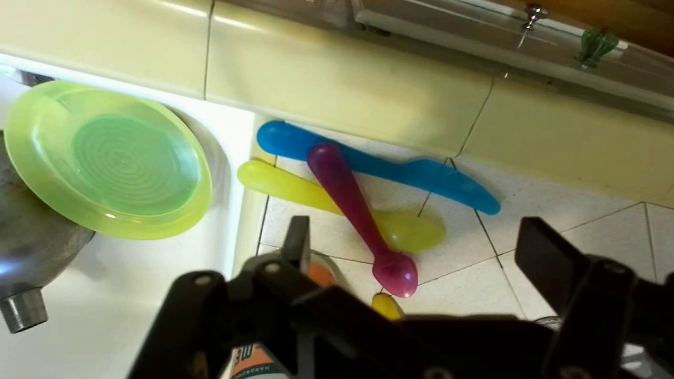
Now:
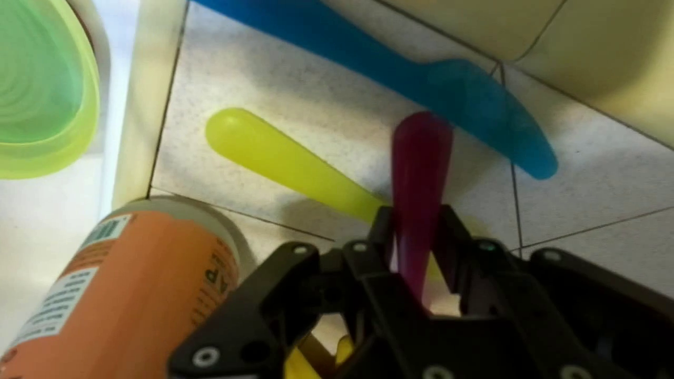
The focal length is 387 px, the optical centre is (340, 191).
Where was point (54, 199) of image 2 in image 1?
[174, 246]
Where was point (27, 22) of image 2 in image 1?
[165, 143]
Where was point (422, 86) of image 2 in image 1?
[405, 175]
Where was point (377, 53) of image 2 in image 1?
[377, 163]
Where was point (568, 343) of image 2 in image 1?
on the gripper
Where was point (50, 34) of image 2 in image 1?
[179, 148]
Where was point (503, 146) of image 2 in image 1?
[462, 199]
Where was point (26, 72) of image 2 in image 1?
[164, 171]
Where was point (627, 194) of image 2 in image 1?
[558, 215]
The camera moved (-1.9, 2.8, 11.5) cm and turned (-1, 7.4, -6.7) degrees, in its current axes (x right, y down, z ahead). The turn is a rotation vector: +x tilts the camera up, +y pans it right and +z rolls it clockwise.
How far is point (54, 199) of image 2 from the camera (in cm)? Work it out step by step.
Match in image 1: (174, 246)
Lens distortion: small
Without the rotation = (174, 246) rotated by (1, -7.4, 6.7) degrees = (106, 219)
Disparity in x = 106 - 54 = 52 px
Pixels from centre = 106 - 340 = -234 px
Depth = (focal length · move right - pixels from centre · move ahead) / disparity = (387 · (-1.9) - (-234) · 11.5) / 52 = (-735.3 - (-2691)) / 52 = 1955.7 / 52 = 37.6 cm
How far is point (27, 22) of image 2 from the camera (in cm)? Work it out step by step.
Match in image 1: (165, 143)
Lens distortion: small
Without the rotation = (165, 143) rotated by (1, -7.4, 6.7) degrees = (108, 108)
Disparity in y = 108 - 22 = 86 px
Pixels from centre = 108 - 191 = -83 px
Depth = (focal length · move down - pixels from centre · move ahead) / disparity = (387 · 2.8 - (-83) · 11.5) / 86 = (1083.6 - (-954.5)) / 86 = 2038.1 / 86 = 23.7 cm
